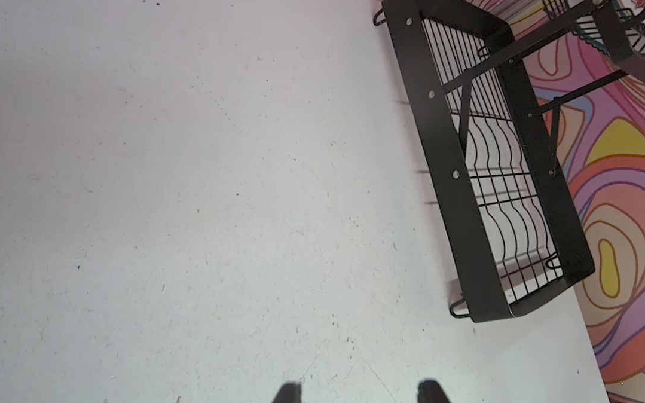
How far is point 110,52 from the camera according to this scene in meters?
0.316

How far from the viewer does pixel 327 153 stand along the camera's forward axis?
1.364 ft

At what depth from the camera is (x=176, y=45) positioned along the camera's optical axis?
350 mm

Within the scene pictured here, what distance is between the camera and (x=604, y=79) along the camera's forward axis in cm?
53.8

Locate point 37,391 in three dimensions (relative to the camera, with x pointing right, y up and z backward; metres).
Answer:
(-0.154, -0.097, -0.242)

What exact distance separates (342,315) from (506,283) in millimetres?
270

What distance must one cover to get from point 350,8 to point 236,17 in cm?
17.8

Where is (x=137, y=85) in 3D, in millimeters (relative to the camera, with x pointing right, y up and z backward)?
(-141, 85, -321)

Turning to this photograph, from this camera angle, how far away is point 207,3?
379 mm

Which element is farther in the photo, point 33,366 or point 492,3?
point 492,3

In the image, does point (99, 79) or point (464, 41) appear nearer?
point (99, 79)

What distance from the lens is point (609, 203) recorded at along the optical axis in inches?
25.94

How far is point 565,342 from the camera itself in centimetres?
59.0

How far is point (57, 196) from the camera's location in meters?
0.271

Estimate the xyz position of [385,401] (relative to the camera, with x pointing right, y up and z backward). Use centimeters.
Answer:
(6.0, -17.0, -37.2)

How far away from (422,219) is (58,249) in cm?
35.2

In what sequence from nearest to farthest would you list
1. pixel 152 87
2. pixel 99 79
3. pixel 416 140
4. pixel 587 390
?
pixel 99 79 → pixel 152 87 → pixel 416 140 → pixel 587 390

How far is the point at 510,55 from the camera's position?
38.4 centimetres

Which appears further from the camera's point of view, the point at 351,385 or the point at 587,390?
the point at 587,390

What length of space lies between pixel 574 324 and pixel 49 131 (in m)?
0.720

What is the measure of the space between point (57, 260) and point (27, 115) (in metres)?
0.090

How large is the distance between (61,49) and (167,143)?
90 millimetres

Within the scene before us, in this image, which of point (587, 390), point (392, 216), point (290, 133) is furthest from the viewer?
point (587, 390)
